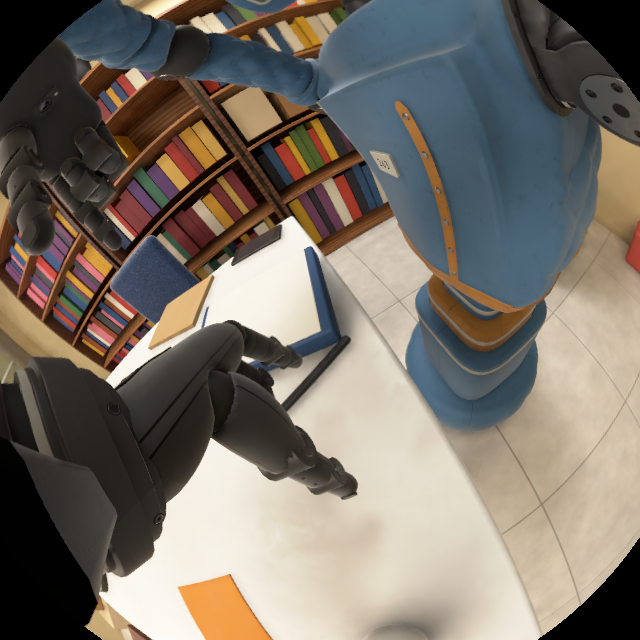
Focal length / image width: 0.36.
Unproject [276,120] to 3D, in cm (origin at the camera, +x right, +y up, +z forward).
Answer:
(-27.8, 127.4, 108.7)

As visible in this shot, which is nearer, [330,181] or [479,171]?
[479,171]

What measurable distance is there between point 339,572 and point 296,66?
0.663 m

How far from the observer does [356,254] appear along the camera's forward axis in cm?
166.5

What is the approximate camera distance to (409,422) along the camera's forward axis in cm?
19.2

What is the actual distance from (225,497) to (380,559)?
0.651 feet

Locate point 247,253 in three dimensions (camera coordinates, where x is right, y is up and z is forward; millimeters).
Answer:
(-187, 172, 565)

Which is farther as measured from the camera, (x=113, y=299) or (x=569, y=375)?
(x=113, y=299)

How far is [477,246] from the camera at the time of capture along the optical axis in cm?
24.6

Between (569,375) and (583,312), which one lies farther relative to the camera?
(583,312)

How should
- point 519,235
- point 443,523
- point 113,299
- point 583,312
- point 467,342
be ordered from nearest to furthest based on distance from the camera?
point 443,523, point 519,235, point 467,342, point 583,312, point 113,299

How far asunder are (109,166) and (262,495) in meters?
0.328

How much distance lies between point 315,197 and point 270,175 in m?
0.378

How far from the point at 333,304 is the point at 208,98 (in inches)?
59.94

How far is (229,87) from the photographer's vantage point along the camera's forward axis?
80.2 cm

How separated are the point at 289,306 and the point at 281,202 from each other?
1374 mm

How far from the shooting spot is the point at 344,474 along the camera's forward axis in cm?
11.4

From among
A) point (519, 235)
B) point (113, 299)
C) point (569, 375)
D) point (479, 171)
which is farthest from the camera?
point (113, 299)

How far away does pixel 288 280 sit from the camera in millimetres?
359

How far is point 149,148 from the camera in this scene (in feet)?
2.857

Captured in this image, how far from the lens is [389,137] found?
219 millimetres

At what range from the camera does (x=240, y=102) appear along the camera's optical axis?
3.057 feet

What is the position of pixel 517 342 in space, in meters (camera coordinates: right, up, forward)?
(0.477, -0.054, 0.420)
